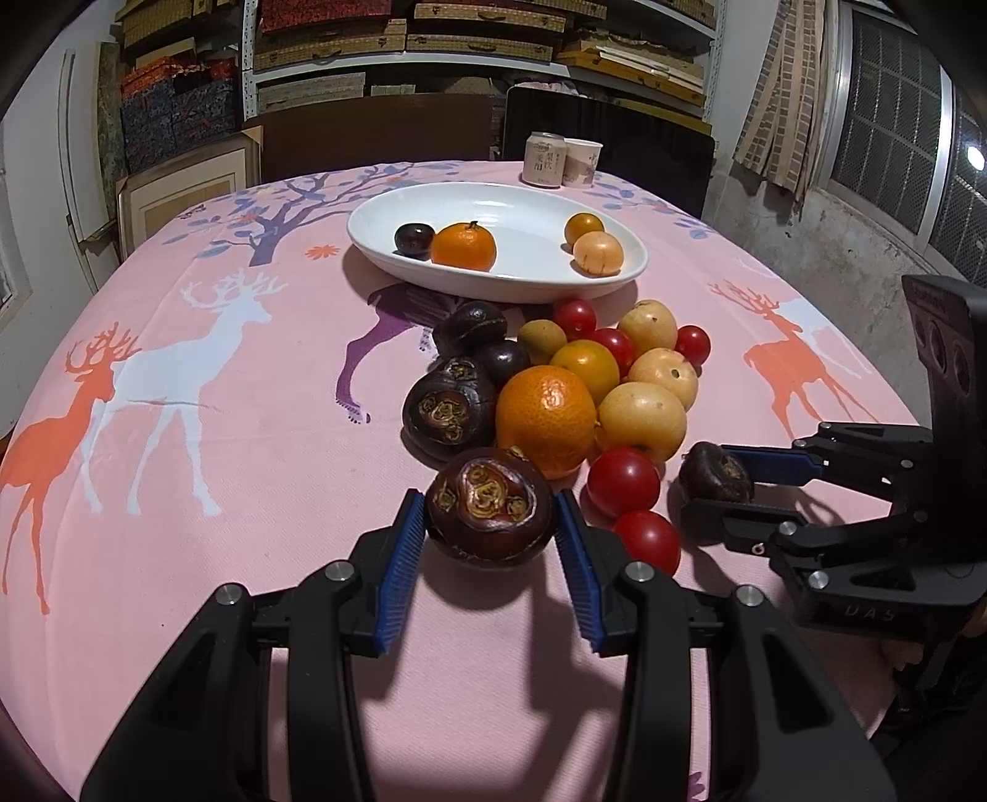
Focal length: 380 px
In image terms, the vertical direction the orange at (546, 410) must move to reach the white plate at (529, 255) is up.
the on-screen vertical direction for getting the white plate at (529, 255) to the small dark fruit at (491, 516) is down
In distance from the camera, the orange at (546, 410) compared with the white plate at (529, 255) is closer.
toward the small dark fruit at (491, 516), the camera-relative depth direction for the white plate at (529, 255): closer
